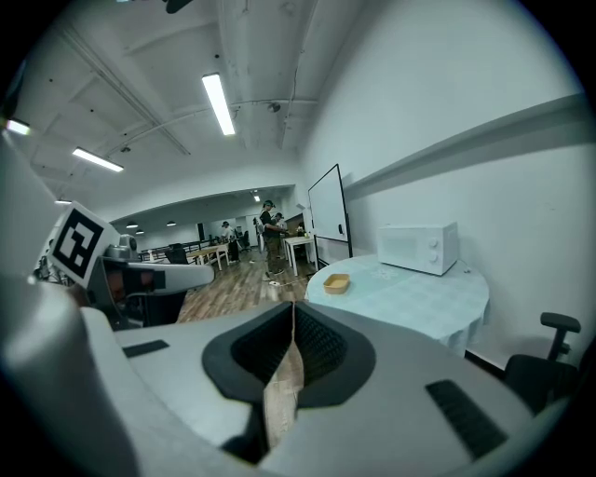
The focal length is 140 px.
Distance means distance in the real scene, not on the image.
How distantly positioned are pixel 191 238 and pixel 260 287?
13.656ft

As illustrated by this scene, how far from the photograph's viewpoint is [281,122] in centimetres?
231.8

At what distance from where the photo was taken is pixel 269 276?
3121 millimetres

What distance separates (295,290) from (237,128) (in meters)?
3.258

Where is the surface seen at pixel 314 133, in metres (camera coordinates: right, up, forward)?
(0.292, 1.796, 2.146)

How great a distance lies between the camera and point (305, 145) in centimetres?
266.8

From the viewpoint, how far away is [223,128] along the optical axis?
1.786m

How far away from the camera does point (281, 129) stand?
2544 mm

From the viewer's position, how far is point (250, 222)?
5.285 meters

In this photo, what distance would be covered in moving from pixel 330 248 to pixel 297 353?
1.982m

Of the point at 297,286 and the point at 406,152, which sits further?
the point at 297,286

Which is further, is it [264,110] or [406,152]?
[264,110]

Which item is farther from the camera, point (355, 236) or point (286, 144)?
point (286, 144)

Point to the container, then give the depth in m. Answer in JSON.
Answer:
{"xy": [335, 282], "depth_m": 0.761}

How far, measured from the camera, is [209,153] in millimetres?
2876

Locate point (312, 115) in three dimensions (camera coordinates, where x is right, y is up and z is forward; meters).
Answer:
(0.261, 2.135, 2.029)

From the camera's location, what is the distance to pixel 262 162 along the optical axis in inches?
124.82

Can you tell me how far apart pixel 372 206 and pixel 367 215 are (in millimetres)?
139
